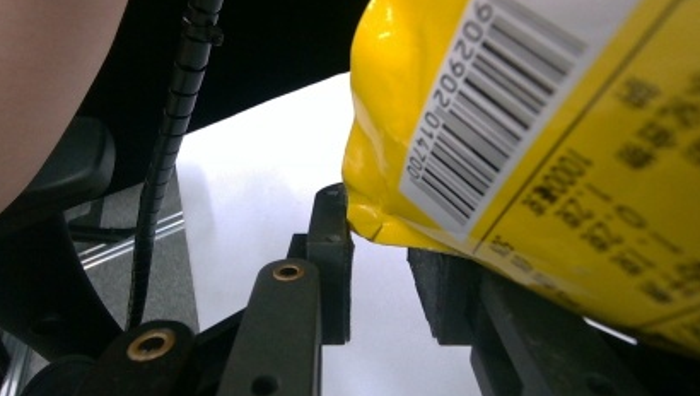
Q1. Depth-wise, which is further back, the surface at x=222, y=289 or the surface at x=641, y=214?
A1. the surface at x=222, y=289

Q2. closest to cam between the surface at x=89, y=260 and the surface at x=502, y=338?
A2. the surface at x=502, y=338

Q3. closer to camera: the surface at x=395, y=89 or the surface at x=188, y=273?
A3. the surface at x=395, y=89

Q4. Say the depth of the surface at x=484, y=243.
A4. 6.2 cm

